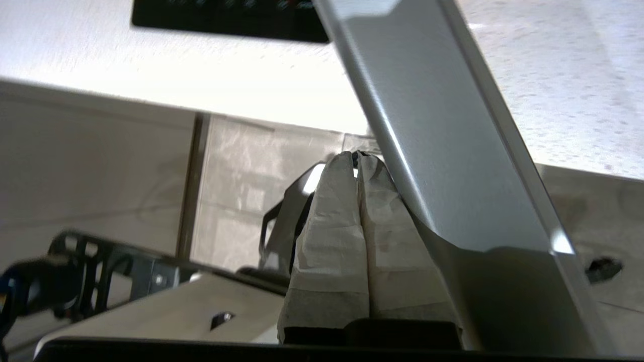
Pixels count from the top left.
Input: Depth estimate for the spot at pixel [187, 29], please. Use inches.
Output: Approximately 16 in.
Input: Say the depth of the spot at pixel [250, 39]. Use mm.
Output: Approximately 381 mm.
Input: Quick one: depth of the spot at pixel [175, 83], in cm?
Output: Maybe 42 cm.
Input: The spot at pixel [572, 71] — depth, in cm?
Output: The spot at pixel [572, 71] sits about 28 cm away.
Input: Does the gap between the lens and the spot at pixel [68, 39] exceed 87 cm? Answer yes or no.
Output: no
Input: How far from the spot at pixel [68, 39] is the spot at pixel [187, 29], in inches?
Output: My estimate is 9 in.
